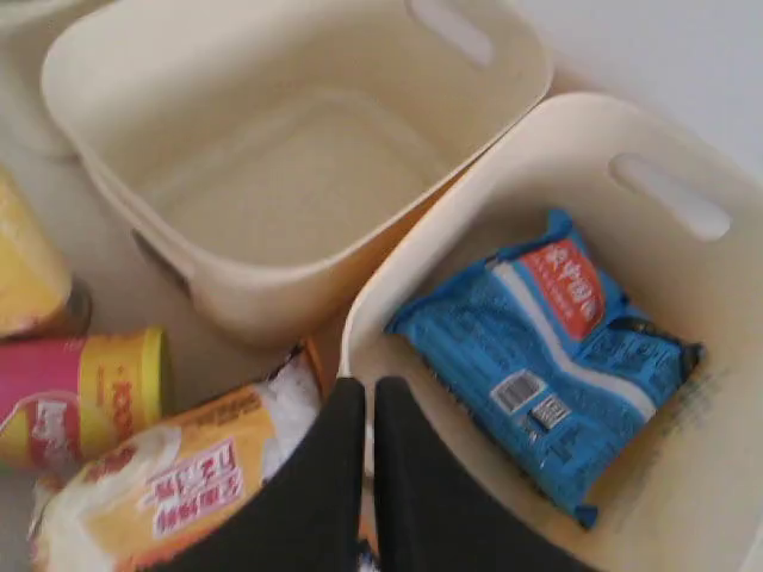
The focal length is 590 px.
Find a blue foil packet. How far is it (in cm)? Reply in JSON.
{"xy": [537, 340], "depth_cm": 34.5}
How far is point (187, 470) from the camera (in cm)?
25.9
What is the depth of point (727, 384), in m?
0.307
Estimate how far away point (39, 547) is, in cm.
23.4
